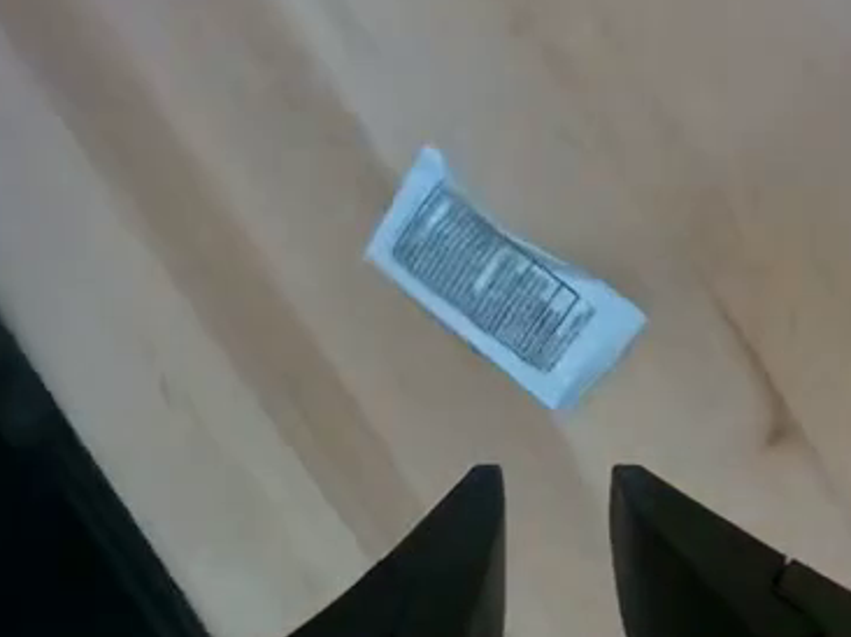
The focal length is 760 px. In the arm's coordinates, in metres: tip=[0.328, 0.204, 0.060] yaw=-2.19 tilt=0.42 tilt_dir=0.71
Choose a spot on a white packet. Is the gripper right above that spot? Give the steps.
White packet: at (533, 312)
Where the gripper would land: (670, 394)
Gap right in the image ≈ -0.030 m
Gap up in the image ≈ 0.017 m
Image right, in the arm's axes = (cos(yaw), sin(yaw)) = (cos(-2.19), sin(-2.19)) = (-0.580, -0.814)
Image up, in the arm's axes = (-sin(yaw), cos(yaw)) = (0.814, -0.580)
Move = gap right · image right + gap up · image up = -0.030 · (-0.580, -0.814) + 0.017 · (0.814, -0.580) = (0.031, 0.015) m
Goal = tip + move = (0.328, 0.204) + (0.031, 0.015) = (0.359, 0.219) m
Distance to move = √(0.031² + 0.015²) = 0.034 m
Lined up (within 0.02 m)? 0.034 ≥ 0.02, so no
